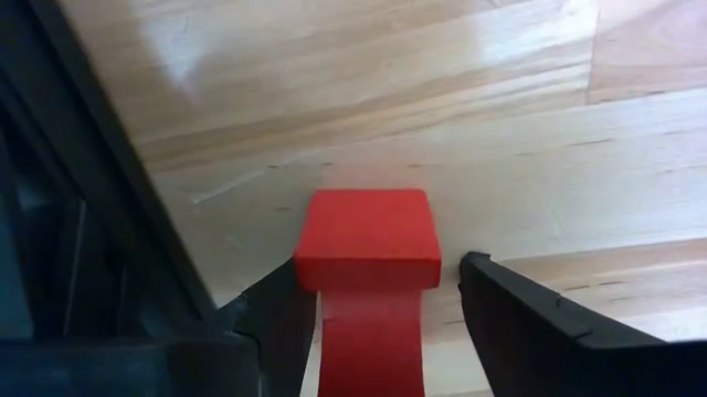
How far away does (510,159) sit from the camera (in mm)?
90

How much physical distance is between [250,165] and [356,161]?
1.11 inches

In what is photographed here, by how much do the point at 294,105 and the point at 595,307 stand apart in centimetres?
10.9

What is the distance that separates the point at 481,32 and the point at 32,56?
0.297ft

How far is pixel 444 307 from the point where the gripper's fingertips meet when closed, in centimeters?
2.4

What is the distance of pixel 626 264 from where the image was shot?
103mm

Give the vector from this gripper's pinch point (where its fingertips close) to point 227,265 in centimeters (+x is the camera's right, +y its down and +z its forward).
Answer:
(-5.1, 0.1, 0.3)

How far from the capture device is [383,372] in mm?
82

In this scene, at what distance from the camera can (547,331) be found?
6.3 cm

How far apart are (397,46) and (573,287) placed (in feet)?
0.29

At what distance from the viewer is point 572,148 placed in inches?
3.44

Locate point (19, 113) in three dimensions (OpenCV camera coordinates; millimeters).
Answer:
(-62, -16, 65)

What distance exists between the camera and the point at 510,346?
2.96 inches

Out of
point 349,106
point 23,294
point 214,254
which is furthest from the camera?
point 214,254

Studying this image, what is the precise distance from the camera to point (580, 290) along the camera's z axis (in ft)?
0.36

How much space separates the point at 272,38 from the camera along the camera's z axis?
0.08 m

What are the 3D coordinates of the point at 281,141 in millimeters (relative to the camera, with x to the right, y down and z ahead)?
(-19, -15, 91)

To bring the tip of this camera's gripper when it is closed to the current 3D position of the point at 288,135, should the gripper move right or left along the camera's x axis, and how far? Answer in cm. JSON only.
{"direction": "left", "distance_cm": 2.7}

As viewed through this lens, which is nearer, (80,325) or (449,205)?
(80,325)

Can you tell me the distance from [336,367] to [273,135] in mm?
58

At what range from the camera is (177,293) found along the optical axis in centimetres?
10.3

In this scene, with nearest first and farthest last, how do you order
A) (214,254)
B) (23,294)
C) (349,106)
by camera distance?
(23,294), (349,106), (214,254)

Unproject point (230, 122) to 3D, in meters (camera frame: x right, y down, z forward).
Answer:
(-0.032, -0.020, 0.090)

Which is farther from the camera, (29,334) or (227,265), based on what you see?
(227,265)

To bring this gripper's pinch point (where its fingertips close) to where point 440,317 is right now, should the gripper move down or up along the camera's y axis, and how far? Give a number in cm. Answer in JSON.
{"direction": "down", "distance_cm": 1.9}

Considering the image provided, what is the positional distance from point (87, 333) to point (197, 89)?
59 millimetres
